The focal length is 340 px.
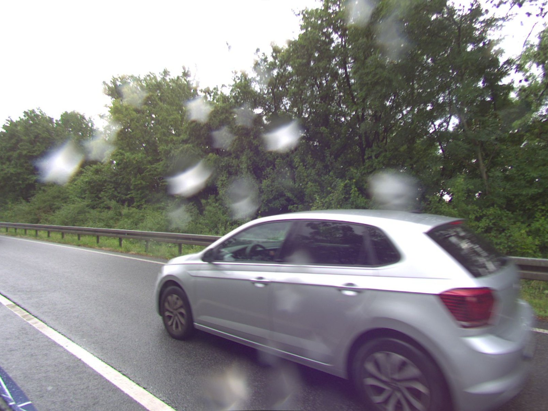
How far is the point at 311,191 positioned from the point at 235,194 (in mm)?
5840

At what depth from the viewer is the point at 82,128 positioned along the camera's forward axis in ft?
144

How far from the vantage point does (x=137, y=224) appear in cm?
1733

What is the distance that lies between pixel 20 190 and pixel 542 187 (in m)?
38.5

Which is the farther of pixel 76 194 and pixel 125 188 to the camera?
pixel 76 194

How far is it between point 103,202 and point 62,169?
14512mm

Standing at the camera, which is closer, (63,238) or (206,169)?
(206,169)

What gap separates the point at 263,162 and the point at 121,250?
6.24 m

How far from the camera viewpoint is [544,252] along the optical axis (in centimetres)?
194

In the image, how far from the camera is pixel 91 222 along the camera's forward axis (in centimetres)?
1914

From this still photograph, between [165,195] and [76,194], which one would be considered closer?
[165,195]

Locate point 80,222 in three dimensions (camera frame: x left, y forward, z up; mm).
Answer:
(11548, 20213, -1012)

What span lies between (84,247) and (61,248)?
95 cm

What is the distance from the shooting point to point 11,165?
30919 millimetres

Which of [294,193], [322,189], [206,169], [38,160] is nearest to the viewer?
[322,189]

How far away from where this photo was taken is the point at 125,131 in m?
21.4

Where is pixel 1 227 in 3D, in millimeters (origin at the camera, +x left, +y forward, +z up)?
(14177, 17498, -1098)

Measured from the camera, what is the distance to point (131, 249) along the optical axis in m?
12.4

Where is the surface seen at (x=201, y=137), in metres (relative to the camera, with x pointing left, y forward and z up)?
(3.71, 17.45, 3.39)

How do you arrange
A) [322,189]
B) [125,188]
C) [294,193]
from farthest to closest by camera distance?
[125,188], [294,193], [322,189]

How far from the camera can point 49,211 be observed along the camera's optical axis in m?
24.7

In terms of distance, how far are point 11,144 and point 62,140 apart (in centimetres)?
442

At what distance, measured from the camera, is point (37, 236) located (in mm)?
19593
